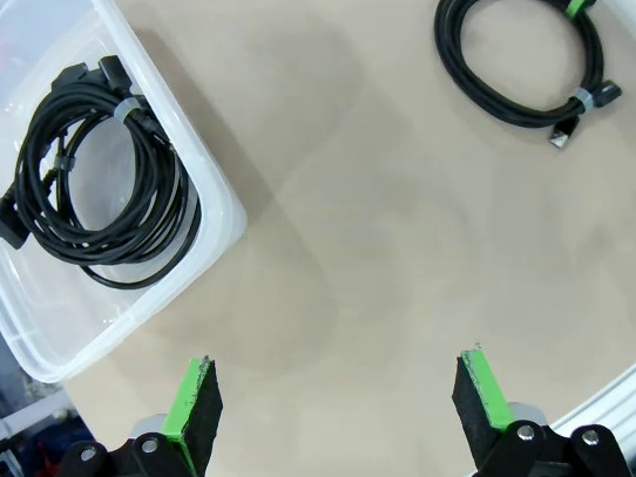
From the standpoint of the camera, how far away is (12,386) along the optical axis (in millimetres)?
1451

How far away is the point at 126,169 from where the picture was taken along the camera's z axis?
1.166 ft

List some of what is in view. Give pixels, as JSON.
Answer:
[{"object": "clear plastic bin", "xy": [216, 193]}]

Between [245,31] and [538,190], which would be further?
[245,31]

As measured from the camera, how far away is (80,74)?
0.311 m

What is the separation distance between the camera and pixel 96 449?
0.285 feet

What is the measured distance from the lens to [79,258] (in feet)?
1.027

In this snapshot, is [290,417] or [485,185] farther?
[290,417]

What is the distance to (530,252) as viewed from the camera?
309mm

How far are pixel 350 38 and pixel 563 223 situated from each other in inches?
9.14

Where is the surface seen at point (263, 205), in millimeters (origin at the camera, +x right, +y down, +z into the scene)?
(-44, -27, 343)

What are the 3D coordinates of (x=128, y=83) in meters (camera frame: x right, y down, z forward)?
(-0.138, -0.113, 0.275)

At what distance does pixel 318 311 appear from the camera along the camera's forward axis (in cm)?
33.7

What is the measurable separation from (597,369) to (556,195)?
15.6 centimetres

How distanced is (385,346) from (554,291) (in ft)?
0.479

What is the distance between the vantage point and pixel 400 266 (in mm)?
326

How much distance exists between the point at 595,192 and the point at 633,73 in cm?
12.5

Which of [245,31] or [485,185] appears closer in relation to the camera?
[485,185]
